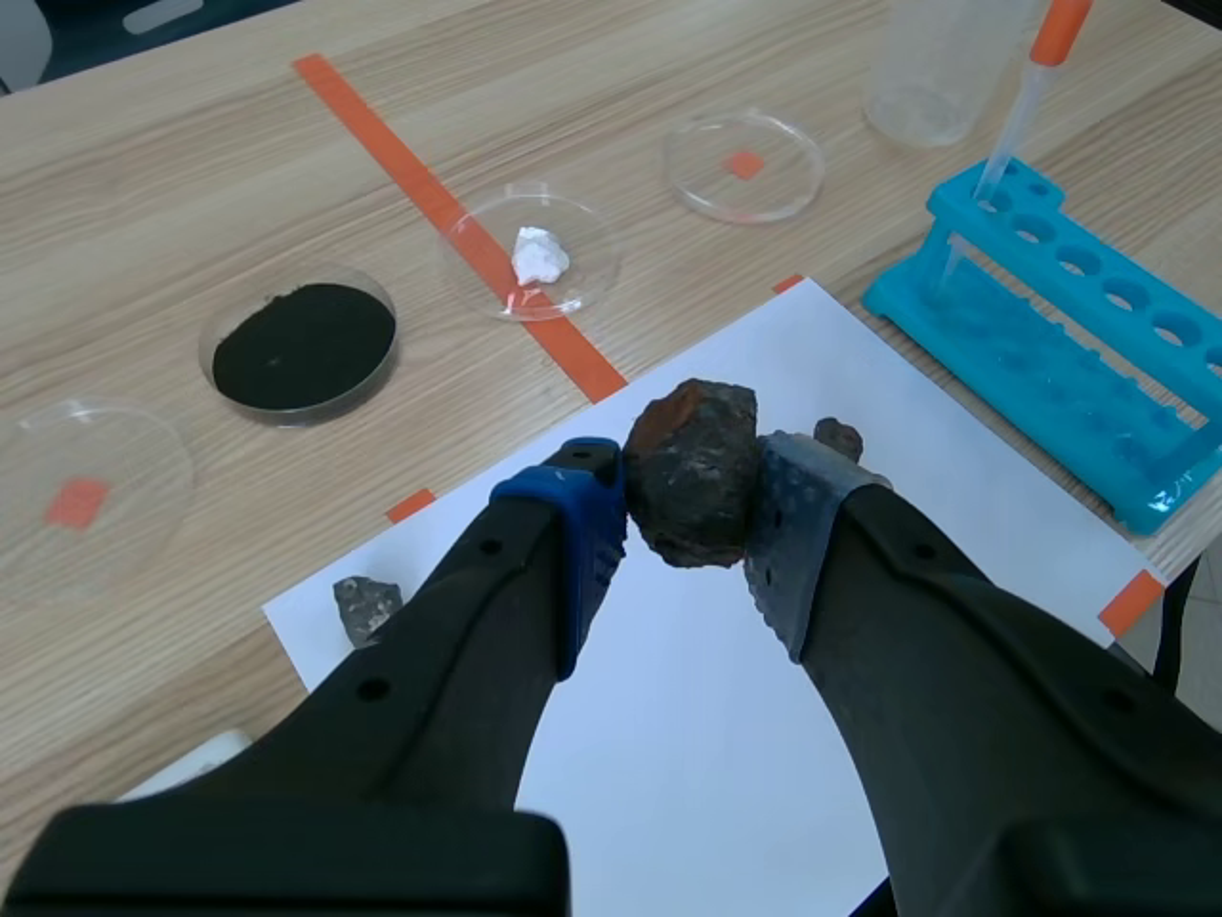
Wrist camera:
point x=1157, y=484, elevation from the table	2.2 centimetres
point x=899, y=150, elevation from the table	0.0 centimetres
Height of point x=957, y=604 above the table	19.3 centimetres
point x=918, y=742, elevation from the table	17.8 centimetres
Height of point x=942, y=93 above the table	3.3 centimetres
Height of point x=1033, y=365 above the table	1.6 centimetres
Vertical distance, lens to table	27.6 centimetres
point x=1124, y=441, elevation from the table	1.8 centimetres
